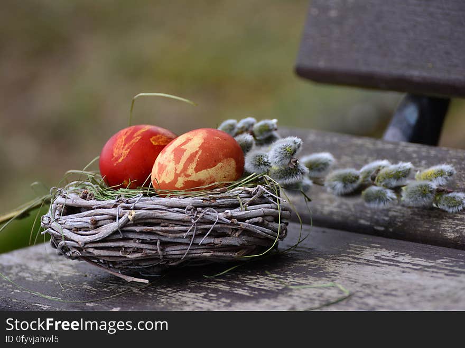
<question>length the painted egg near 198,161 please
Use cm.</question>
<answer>5.6</answer>
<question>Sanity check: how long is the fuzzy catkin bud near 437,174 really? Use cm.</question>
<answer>2.6</answer>
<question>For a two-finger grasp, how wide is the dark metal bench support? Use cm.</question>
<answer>4.6</answer>
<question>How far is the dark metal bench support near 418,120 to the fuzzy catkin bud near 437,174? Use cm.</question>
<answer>15.7</answer>
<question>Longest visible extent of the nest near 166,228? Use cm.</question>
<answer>13.3</answer>
